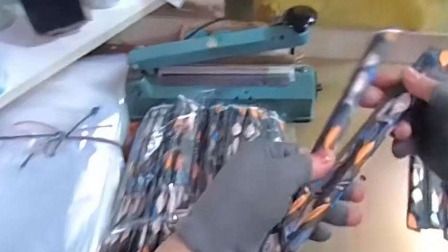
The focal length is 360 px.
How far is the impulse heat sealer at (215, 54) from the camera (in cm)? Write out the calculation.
Opposite edges: (128, 75), (316, 76)
True size ≈ 28.5 cm
Size in pixels = √((316 − 128)² + (76 − 75)²) = 188 px
Depth = focal length × true size ÷ size in pixels = 360 × 28.5 ÷ 188 = 54.6 cm
